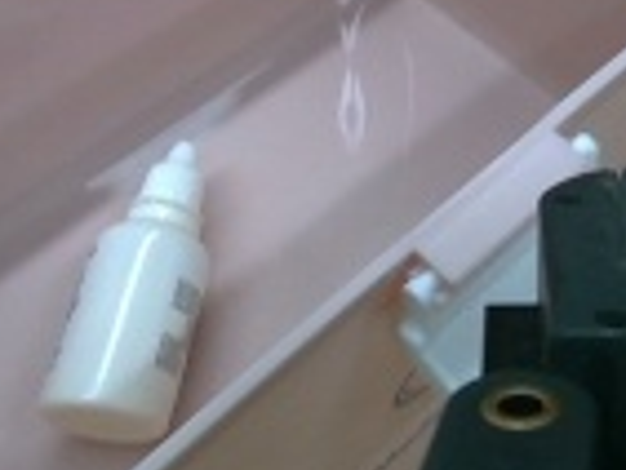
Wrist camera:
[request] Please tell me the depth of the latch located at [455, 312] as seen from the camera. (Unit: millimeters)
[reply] 141 mm.
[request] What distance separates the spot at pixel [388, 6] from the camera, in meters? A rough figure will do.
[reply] 0.34 m.
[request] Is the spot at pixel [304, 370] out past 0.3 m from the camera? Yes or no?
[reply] No.
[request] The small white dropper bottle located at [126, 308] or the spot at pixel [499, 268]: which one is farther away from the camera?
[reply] The small white dropper bottle located at [126, 308].
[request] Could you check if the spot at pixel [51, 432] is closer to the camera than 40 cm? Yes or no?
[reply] Yes.
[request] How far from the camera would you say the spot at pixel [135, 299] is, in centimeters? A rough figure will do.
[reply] 26 cm.
